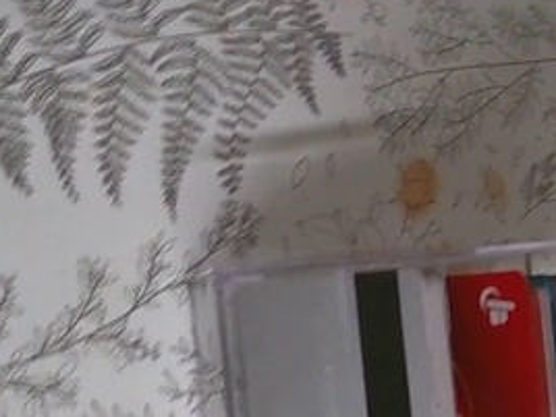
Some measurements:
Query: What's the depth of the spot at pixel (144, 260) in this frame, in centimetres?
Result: Depth: 22.9 cm.
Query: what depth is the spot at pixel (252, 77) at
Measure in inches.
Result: Approximately 10.2 in.
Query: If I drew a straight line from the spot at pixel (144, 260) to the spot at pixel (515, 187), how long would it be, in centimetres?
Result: roughly 17.5 cm
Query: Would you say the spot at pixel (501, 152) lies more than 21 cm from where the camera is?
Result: yes
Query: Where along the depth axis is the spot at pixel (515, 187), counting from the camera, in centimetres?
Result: It's about 33.6 cm away.
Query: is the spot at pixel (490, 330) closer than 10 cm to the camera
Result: no
